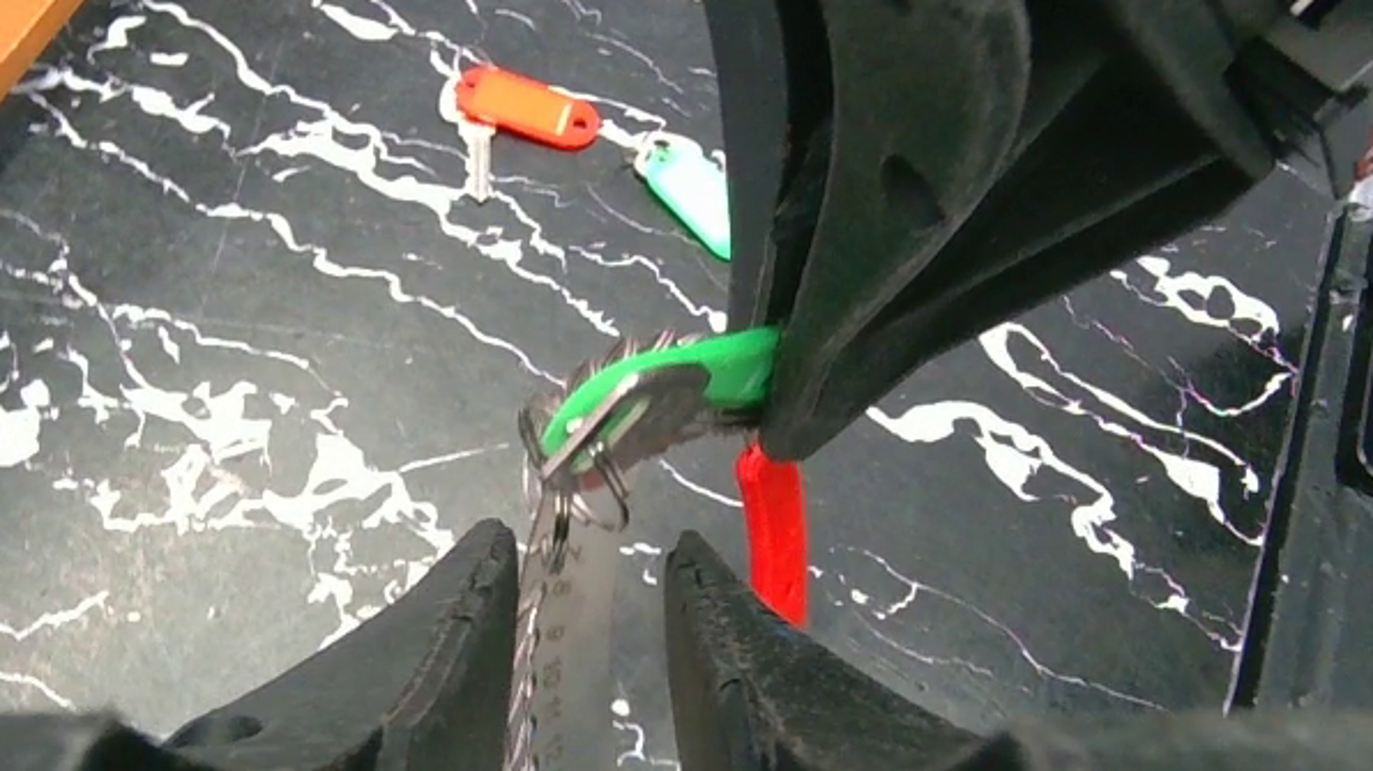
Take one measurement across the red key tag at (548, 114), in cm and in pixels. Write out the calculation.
Real size ~ 4.8 cm
Opposite edges: (460, 84), (597, 132)
Apparent size = sqrt((597 - 460)**2 + (132 - 84)**2) = 145 px
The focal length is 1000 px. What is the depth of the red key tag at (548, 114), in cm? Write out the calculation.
Distance = focal length * real size / apparent size = 1000 * 4.8 / 145 = 33.1 cm
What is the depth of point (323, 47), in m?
0.337
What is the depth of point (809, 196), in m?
0.121
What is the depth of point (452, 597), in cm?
11.0
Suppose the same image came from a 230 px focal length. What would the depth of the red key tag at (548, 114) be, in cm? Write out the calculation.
Distance = focal length * real size / apparent size = 230 * 4.8 / 145 = 7.6 cm
